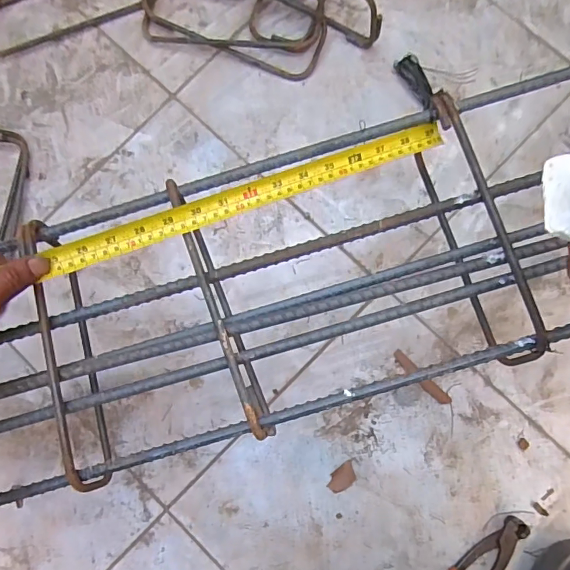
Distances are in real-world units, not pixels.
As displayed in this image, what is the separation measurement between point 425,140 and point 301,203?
0.723 ft

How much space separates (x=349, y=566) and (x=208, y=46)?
2.402 ft

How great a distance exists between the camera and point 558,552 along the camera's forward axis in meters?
0.468

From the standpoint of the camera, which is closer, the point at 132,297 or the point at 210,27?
the point at 132,297

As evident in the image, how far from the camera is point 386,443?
21.43 inches

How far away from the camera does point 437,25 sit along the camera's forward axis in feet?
2.328

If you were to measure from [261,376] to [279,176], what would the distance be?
0.840 ft

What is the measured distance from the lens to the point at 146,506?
0.544 metres

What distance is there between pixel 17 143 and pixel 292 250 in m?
0.492

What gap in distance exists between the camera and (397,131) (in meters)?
0.448

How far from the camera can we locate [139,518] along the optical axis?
0.539 meters

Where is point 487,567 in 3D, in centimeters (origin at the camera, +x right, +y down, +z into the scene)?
(24.4, 34.0, 48.9)

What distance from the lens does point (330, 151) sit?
44.4 cm

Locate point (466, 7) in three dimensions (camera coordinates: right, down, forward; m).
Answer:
(0.255, -0.374, 0.713)

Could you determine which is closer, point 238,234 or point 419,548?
point 419,548

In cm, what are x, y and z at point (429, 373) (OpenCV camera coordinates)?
(12.3, 7.8, 37.6)

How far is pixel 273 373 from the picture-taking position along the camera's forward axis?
1.889 feet

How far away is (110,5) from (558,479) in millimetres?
899

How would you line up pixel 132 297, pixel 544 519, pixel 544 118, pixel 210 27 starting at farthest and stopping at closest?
pixel 210 27, pixel 544 118, pixel 544 519, pixel 132 297

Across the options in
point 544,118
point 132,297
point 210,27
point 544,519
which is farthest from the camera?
point 210,27

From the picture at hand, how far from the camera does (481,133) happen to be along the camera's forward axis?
66.1 centimetres

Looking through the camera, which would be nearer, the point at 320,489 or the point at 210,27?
the point at 320,489

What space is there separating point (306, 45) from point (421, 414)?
0.526 metres
